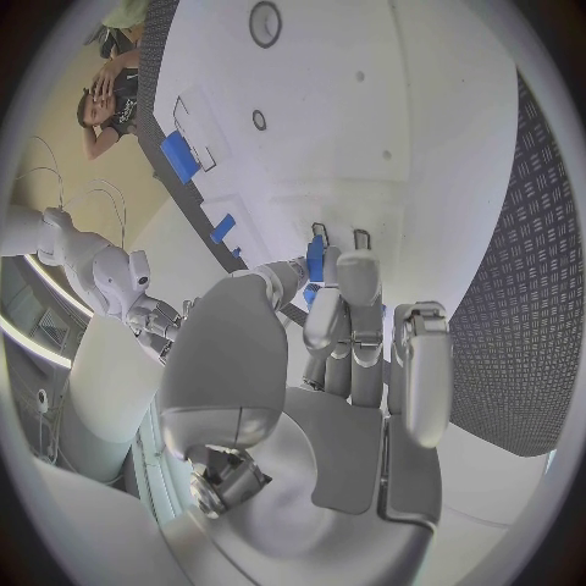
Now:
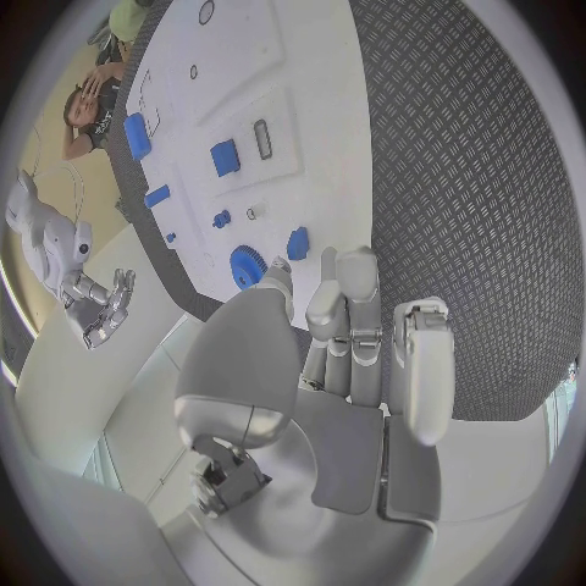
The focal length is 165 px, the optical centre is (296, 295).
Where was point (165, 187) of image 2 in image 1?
[228, 217]
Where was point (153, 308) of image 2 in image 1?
[203, 269]
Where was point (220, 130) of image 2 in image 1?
[305, 203]
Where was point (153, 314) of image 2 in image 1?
[203, 275]
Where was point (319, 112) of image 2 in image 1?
[429, 250]
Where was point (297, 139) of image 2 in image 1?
[399, 259]
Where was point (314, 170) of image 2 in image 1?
[407, 284]
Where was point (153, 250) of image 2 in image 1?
[206, 236]
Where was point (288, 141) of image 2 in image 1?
[391, 259]
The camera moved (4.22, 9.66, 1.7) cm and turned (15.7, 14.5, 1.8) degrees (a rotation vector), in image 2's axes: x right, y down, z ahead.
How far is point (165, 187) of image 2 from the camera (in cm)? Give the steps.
Match in image 1: (228, 217)
Lens distortion: too large to triangulate
Depth ≈ 17.3 cm
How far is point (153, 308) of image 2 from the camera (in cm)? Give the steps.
Match in image 1: (203, 269)
Lens distortion: too large to triangulate
Depth ≈ 105.4 cm
